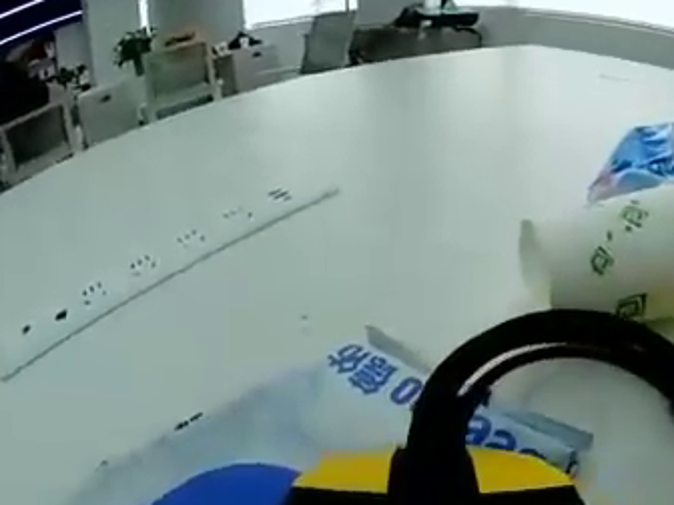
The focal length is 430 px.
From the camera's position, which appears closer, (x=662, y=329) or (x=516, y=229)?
(x=662, y=329)

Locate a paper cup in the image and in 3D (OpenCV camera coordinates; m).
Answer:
(640, 255), at (0.119, 0.001, 0.137)

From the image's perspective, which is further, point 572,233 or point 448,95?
point 448,95

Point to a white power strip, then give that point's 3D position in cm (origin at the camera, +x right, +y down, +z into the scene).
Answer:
(163, 259), at (-12.7, 0.5, 29.2)

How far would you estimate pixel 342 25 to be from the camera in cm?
229.3

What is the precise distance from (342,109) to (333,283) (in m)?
0.42

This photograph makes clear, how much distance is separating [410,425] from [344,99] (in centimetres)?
62.5

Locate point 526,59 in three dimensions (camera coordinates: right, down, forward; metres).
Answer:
(0.513, -0.560, 1.035)

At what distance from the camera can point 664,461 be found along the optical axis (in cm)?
10.8

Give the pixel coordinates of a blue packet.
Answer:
[670, 155]

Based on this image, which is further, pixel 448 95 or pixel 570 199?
pixel 448 95

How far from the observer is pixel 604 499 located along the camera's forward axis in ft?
0.35

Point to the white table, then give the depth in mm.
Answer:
(410,145), 427 mm

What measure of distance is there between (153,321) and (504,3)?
2456mm

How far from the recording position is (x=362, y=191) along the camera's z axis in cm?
34.2

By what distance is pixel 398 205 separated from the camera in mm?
313

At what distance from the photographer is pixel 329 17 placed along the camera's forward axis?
2.37 meters

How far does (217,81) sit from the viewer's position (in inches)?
99.07

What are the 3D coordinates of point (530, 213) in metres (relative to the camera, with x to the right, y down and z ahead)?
(0.136, -0.028, 0.280)

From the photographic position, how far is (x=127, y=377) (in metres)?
0.20

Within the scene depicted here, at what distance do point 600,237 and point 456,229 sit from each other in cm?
12.8
